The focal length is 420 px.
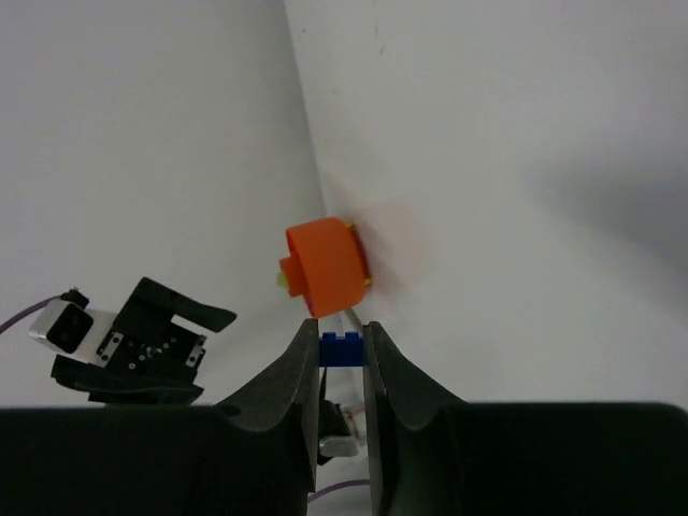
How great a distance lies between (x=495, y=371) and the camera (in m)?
0.346

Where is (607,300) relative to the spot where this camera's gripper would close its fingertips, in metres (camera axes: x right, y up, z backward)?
(0.131, 0.003, -0.060)

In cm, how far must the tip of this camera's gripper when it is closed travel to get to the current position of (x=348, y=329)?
76.3

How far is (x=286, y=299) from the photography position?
0.959 meters

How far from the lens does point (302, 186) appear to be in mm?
871

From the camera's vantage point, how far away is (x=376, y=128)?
1.438ft

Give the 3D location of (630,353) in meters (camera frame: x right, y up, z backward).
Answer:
(0.137, -0.044, -0.205)

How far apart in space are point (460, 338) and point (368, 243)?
0.244 metres

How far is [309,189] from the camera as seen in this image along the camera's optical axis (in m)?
0.878

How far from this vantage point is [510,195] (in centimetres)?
25.9

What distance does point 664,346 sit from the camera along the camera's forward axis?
0.609 feet

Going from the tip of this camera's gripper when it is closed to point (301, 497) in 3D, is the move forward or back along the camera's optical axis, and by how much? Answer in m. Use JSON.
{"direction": "back", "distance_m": 0.082}

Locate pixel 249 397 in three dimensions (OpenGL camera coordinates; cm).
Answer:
(-1.9, -2.5, -7.9)

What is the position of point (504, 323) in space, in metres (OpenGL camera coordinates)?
(0.112, -0.044, -0.310)

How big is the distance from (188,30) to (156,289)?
493mm

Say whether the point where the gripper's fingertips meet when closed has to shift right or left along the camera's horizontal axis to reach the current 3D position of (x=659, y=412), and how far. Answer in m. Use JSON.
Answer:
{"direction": "right", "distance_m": 0.027}

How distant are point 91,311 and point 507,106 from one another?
1.435ft

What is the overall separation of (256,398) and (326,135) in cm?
61.0

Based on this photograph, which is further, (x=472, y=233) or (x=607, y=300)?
(x=472, y=233)

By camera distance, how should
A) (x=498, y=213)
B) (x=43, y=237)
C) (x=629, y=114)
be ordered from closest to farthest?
(x=629, y=114) < (x=498, y=213) < (x=43, y=237)

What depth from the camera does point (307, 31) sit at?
570mm

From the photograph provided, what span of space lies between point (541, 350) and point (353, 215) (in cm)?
40.2

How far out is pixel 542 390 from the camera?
0.944ft

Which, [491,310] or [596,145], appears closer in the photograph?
[596,145]

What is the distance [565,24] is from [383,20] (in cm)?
20.5

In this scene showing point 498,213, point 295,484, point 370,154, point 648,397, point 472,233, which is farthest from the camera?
point 370,154
